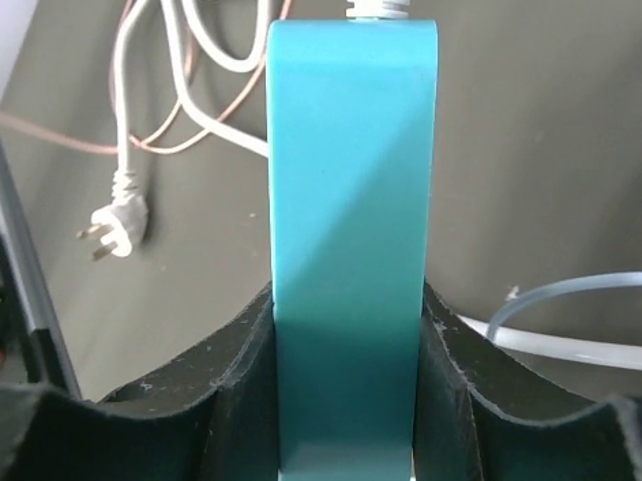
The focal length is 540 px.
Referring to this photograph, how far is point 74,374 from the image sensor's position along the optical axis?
1.421 ft

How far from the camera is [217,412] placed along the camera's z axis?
68mm

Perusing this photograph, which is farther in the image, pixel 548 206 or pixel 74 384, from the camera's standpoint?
pixel 74 384

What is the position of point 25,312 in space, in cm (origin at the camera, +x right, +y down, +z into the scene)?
(-25.5, 6.2, 48.1)

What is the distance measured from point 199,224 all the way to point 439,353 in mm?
257

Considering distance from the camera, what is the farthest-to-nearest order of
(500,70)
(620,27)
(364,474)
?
(500,70)
(620,27)
(364,474)

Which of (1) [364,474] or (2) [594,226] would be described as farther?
(2) [594,226]

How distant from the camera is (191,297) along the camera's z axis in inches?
12.96

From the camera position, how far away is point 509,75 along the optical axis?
196 mm

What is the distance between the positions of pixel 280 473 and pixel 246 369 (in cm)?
4.7

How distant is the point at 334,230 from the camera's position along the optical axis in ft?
0.335

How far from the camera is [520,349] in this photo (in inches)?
7.25

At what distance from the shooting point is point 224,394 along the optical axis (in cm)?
7.4

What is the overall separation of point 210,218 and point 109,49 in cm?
21.4

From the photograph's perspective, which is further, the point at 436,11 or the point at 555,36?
the point at 436,11

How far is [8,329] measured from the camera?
19.48 inches

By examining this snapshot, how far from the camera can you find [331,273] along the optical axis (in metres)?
0.105

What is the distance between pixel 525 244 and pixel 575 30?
7.8 centimetres

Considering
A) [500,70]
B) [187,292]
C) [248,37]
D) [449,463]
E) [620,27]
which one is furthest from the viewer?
[187,292]

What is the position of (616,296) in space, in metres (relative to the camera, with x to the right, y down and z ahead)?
(0.095, 0.018, 0.165)

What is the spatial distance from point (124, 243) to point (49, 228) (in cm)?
18.4

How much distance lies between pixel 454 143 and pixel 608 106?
2.33 inches

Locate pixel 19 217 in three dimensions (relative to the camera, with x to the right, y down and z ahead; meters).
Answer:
(-0.298, -0.023, 0.549)
